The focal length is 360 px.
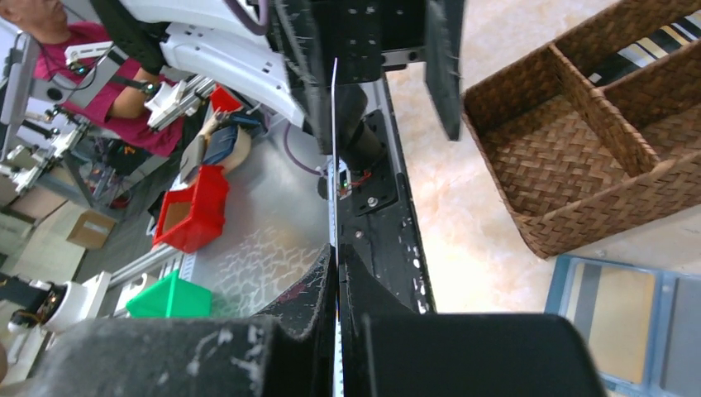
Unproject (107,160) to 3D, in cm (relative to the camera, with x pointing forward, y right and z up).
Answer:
(315.4, -216.4, 35.7)

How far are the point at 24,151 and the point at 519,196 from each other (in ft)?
11.639

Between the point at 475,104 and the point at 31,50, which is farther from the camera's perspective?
the point at 31,50

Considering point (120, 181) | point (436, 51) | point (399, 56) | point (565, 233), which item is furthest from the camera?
point (120, 181)

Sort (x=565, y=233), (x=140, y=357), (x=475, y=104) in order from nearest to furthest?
(x=140, y=357), (x=565, y=233), (x=475, y=104)

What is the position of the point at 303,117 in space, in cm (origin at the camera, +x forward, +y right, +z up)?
(45.7, -6.0, 10.6)

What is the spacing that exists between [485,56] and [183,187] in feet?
2.182

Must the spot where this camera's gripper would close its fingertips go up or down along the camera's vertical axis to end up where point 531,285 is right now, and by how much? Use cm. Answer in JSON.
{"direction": "down", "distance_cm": 6.1}

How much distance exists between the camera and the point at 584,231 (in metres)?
0.307

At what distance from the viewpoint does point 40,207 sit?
5.216m

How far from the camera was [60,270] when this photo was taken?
3.848 meters

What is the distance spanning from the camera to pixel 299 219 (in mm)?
591

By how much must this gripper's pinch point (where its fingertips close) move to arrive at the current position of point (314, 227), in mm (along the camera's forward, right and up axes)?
(411, -53, -20)

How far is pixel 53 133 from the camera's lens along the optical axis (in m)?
2.443

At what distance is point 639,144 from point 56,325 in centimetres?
104.0

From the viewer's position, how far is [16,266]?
465.5 cm

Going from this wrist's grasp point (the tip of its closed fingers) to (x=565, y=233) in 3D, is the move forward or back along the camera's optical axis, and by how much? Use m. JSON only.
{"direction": "forward", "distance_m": 0.157}

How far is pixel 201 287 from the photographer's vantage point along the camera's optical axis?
24.01 inches

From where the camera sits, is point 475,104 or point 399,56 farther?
point 475,104

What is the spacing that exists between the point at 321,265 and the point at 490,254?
1.025 feet

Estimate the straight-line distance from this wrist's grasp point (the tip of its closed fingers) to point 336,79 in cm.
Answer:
12.7

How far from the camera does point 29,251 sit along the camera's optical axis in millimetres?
4733

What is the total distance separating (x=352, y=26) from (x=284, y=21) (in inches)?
1.88

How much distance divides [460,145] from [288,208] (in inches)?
12.12

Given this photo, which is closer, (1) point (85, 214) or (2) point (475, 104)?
(2) point (475, 104)

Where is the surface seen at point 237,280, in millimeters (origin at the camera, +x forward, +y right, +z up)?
(605, -192, -135)

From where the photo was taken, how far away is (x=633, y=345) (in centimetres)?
27.4
